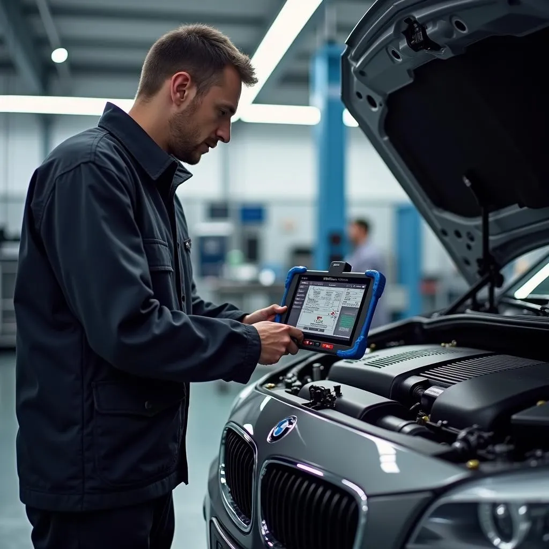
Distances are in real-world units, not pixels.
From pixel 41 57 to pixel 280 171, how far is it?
15.6 feet

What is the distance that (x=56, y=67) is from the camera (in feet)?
32.9

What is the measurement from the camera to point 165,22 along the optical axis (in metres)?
7.86

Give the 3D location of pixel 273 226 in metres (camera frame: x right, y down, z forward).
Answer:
(-0.02, -0.94, 11.88)

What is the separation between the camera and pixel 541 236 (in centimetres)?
207

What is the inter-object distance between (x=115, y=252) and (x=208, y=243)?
7.97 metres

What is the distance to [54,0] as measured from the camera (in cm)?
722

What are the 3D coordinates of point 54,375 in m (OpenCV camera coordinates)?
(-0.45, 0.21, 1.24)

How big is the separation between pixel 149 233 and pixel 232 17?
23.7 feet

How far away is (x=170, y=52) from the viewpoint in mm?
1384

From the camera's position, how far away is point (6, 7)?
22.3 feet

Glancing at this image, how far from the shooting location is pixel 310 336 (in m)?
1.45

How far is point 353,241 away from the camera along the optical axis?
6.55 metres

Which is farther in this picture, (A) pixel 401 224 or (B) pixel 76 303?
(A) pixel 401 224

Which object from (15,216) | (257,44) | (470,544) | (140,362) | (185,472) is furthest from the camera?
(15,216)

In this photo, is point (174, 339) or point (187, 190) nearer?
point (174, 339)

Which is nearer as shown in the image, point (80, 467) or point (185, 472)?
point (80, 467)

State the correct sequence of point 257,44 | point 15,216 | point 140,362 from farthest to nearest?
point 15,216, point 257,44, point 140,362

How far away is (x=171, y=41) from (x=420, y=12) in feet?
2.06

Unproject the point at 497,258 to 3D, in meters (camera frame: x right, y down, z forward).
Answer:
(0.82, -0.06, 2.25)

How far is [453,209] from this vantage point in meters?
2.24

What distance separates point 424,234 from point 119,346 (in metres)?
11.7

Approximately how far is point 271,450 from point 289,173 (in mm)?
11099
